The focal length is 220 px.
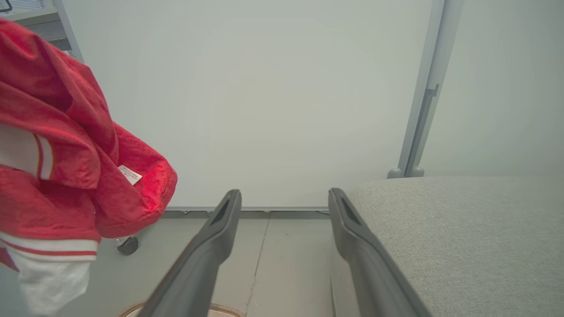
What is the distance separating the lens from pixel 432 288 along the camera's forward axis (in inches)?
9.60

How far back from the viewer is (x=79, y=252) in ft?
0.569

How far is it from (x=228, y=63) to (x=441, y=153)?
0.724 metres

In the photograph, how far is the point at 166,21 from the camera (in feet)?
1.826

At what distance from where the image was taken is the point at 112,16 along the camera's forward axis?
1.818ft

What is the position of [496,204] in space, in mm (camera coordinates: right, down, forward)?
(351, 46, 340)

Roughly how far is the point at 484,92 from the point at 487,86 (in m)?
0.017

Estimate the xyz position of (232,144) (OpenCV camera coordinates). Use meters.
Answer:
(-0.169, -0.107, 0.727)

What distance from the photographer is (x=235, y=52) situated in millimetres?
587

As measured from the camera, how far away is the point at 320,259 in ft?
2.358

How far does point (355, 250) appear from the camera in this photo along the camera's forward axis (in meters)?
0.075

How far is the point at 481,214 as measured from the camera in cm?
32.4

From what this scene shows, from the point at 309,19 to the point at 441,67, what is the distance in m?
0.385

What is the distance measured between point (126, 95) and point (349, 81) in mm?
681

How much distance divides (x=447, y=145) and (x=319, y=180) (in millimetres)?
427

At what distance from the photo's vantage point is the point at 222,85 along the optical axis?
2.076ft

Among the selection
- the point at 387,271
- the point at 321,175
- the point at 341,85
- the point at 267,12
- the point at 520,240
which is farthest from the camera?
the point at 321,175

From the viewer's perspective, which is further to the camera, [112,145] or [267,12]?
[267,12]

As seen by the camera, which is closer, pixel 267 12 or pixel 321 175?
pixel 267 12

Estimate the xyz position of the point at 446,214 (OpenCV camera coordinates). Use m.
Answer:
(0.260, 0.060, 0.335)

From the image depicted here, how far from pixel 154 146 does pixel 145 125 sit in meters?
0.076

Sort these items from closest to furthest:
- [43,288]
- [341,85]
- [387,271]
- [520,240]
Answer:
[387,271], [43,288], [520,240], [341,85]
